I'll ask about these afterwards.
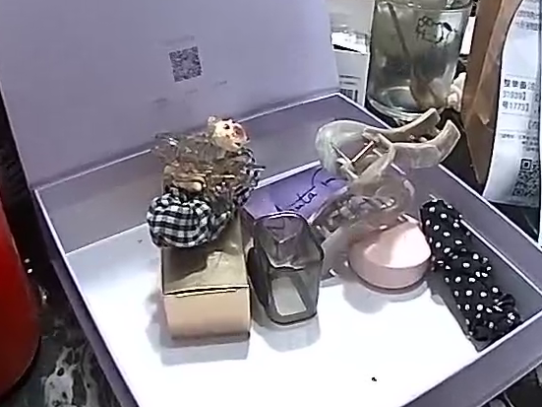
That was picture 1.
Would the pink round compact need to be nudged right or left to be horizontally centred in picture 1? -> left
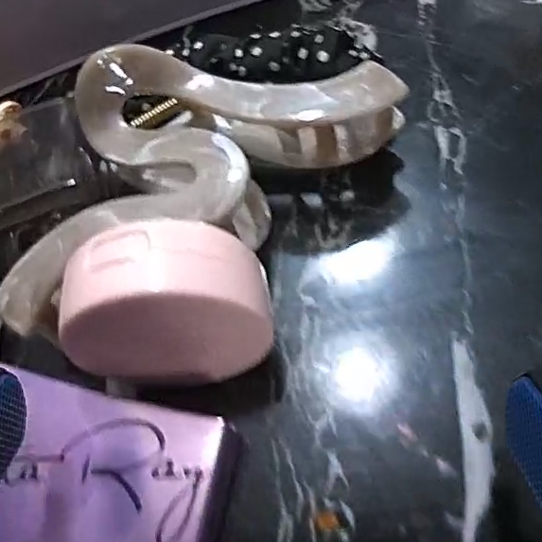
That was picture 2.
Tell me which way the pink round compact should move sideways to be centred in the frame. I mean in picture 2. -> right
